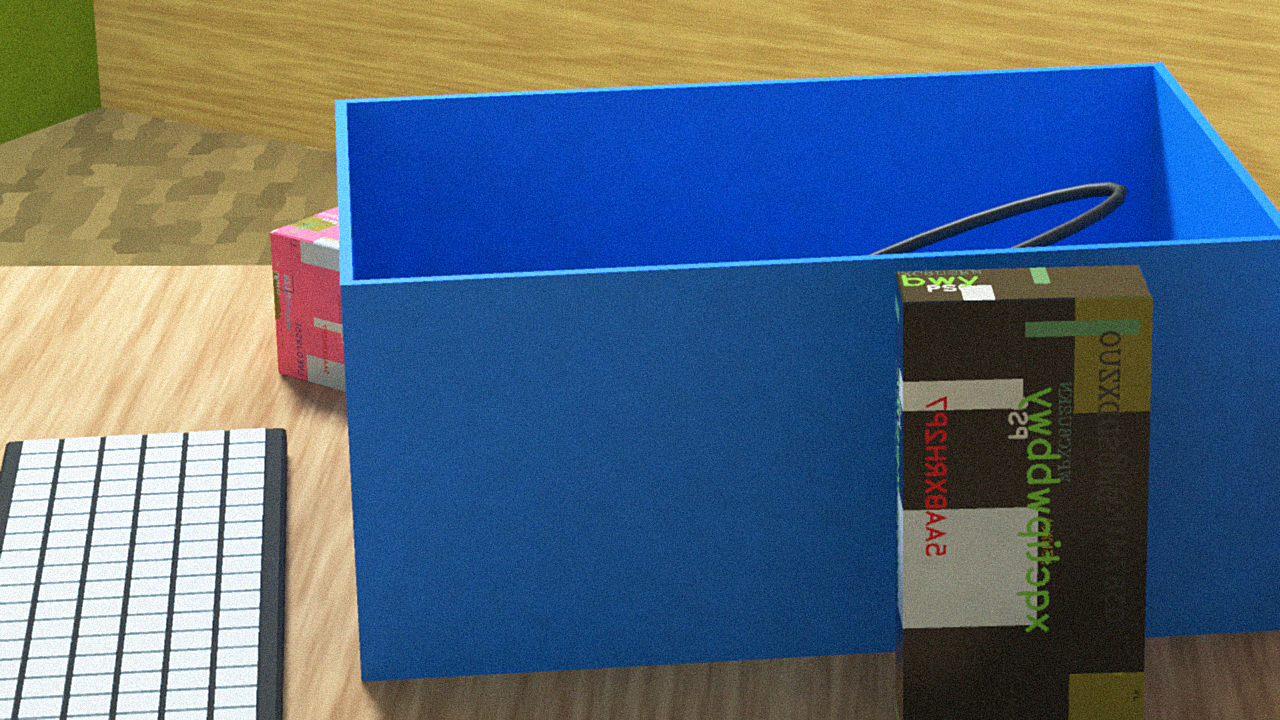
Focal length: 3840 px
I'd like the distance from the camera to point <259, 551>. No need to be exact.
1.6 m.
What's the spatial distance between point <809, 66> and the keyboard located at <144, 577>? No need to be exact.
3.2 m.
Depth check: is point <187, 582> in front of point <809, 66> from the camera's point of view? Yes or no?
Yes.
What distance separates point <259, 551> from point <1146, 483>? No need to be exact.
0.4 m.
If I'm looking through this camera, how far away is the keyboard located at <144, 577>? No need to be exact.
1.6 m.
